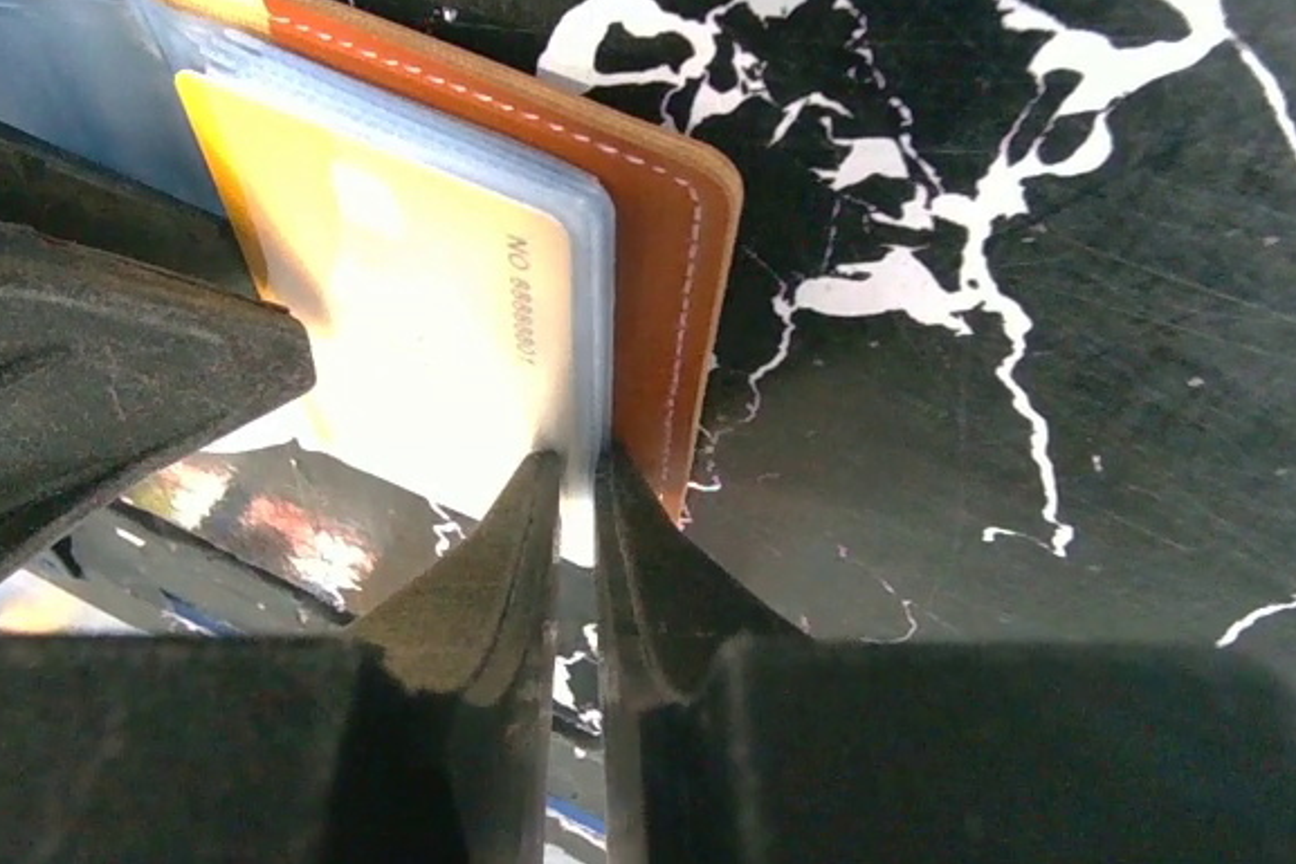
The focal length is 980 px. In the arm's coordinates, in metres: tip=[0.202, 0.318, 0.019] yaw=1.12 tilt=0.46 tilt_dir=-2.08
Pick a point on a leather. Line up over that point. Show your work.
Leather: pixel (668, 178)
Going straight down, the gripper lands at: (592, 436)
Error right in the picture ≈ 0.011 m
Error up in the picture ≈ 0.060 m
Picture right, in the arm's axes = (cos(yaw), sin(yaw)) = (cos(1.12), sin(1.12)) = (0.436, 0.900)
Picture up, in the arm's axes = (-sin(yaw), cos(yaw)) = (-0.900, 0.436)
Move = error right * picture right + error up * picture up = 0.011 * (0.436, 0.900) + 0.060 * (-0.900, 0.436) = (-0.049, 0.036) m
New position = tip + move = (0.202, 0.318) + (-0.049, 0.036) = (0.153, 0.354) m
Distance to move = sqrt((-0.049)^2 + 0.036^2) = 0.061 m
Lined up before the move (within 0.02 m)? 0.061 >= 0.02, so no
